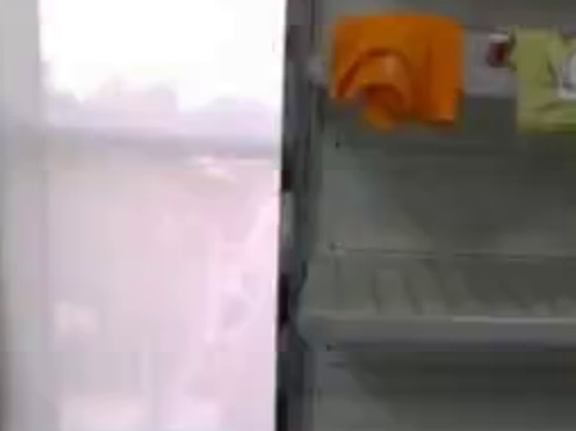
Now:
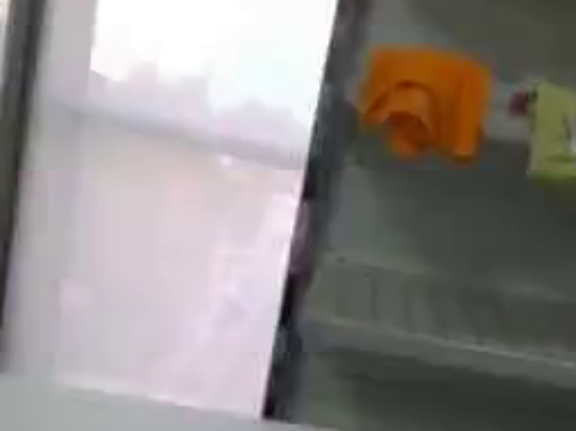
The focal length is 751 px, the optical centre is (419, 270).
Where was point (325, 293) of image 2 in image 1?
[322, 287]
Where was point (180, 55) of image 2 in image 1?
[135, 59]
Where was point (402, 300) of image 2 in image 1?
[405, 279]
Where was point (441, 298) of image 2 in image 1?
[445, 271]
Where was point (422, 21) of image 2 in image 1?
out of view
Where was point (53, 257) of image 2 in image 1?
[40, 288]
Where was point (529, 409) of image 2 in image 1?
[552, 370]
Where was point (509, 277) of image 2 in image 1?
[512, 238]
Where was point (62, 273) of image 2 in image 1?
[52, 303]
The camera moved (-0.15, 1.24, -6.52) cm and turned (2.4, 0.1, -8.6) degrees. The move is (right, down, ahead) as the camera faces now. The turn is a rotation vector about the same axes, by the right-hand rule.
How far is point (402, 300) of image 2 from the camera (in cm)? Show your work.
In image 1: (405, 279)
Lens distortion: small
Corrected for the turn = (405, 279) rotated by (-2.4, -0.1, 8.6) degrees = (400, 308)
Disparity in y = 308 - 300 = 8 px, too small to triangulate
Depth by eye ~ 136.9 cm
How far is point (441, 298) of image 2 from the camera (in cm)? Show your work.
In image 1: (445, 271)
Lens distortion: small
Corrected for the turn = (445, 271) rotated by (-2.4, -0.1, 8.6) degrees = (441, 306)
Disparity in y = 306 - 298 = 8 px, too small to triangulate
Depth by eye ~ 144.4 cm
